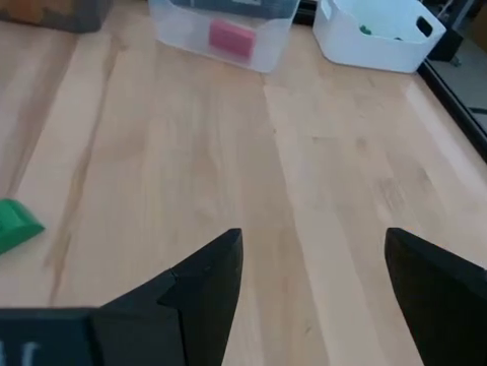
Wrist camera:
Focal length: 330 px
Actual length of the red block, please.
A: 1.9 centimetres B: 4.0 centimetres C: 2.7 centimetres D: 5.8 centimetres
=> D: 5.8 centimetres
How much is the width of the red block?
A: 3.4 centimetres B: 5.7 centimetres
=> A: 3.4 centimetres
